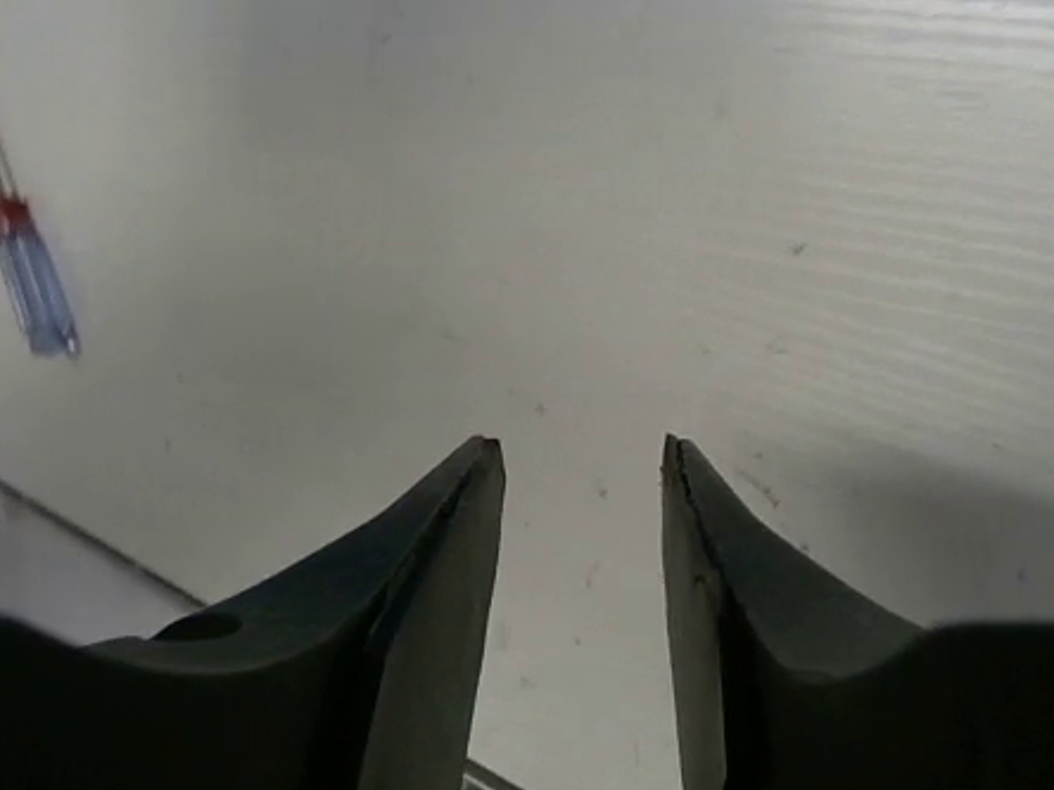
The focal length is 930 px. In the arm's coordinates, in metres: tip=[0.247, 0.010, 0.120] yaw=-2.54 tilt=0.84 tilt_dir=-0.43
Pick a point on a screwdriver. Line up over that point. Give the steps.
Screwdriver: at (36, 292)
Going straight down, the gripper lands at: (809, 351)
Error right in the image ~ -0.354 m
Error up in the image ~ -0.008 m (measured parallel to the ground, though from here the point appears above the landing spot)
Image right, in the arm's axes = (cos(yaw), sin(yaw)) = (cos(-2.54), sin(-2.54)) = (-0.824, -0.566)
Image up, in the arm's axes = (-sin(yaw), cos(yaw)) = (0.566, -0.824)
Move = error right * image right + error up * image up = -0.354 * (-0.824, -0.566) + (-0.008) * (0.566, -0.824) = (0.287, 0.207) m
New position = tip + move = (0.247, 0.010) + (0.287, 0.207) = (0.534, 0.217) m
Length of the move = sqrt(0.287**2 + 0.207**2) = 0.354 m
Lined up before the move (within 0.02 m)? 0.354 >= 0.02, so no
